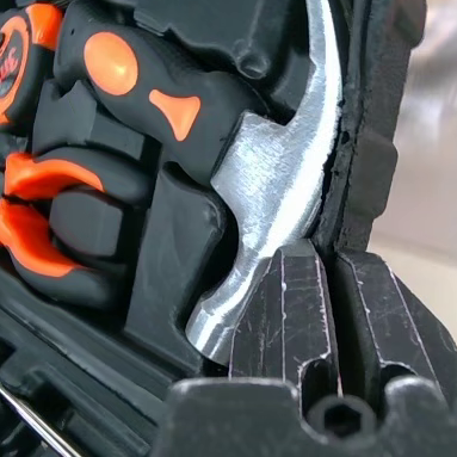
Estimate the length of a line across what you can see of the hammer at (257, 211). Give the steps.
Real span ≈ 8.2 cm
Endpoints: (199, 351), (333, 30)
Apparent span = √((333 - 199)² + (351 - 30)²) = 348 px
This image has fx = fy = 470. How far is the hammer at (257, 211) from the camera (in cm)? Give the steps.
Depth = focal length × real span / apparent span = 470 × 8.2 / 348 = 11.1 cm
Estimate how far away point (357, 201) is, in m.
0.103
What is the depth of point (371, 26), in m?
0.099
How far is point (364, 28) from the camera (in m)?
0.099
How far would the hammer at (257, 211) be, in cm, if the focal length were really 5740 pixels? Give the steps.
Depth = focal length × real span / apparent span = 5740 × 8.2 / 348 = 135.3 cm
